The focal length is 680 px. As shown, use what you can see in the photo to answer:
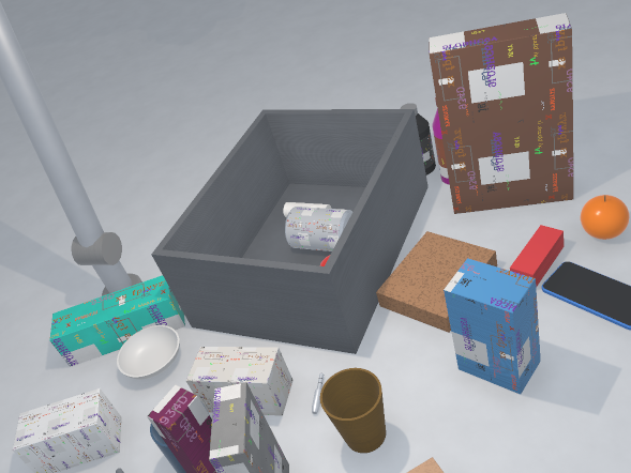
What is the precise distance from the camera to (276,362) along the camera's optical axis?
952 mm

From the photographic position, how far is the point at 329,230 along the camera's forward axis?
3.760ft

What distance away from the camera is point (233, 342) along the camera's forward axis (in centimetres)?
109.7

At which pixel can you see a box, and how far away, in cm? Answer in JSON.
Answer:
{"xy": [429, 278], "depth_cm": 104.7}

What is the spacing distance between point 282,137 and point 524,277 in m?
0.626

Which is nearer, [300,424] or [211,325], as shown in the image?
[300,424]

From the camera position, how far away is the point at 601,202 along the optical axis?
1032 millimetres

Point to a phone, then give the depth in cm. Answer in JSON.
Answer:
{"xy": [600, 295], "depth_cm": 97.2}

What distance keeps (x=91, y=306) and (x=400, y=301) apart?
1.689ft

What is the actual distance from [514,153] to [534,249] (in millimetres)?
167

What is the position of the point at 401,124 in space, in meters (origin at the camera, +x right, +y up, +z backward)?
(0.143, 0.186, -1.139)

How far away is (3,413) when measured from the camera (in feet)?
3.635

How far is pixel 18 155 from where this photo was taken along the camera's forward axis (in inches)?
71.14

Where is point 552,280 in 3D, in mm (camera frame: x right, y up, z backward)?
(353, -66, -1015)

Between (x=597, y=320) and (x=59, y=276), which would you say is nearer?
(x=597, y=320)

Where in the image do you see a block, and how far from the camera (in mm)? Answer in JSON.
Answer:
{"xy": [539, 253], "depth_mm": 1029}

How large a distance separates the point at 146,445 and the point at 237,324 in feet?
0.738

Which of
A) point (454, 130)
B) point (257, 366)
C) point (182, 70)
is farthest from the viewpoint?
point (182, 70)

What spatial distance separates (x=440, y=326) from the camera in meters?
1.004

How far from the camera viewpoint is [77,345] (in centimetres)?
112.5
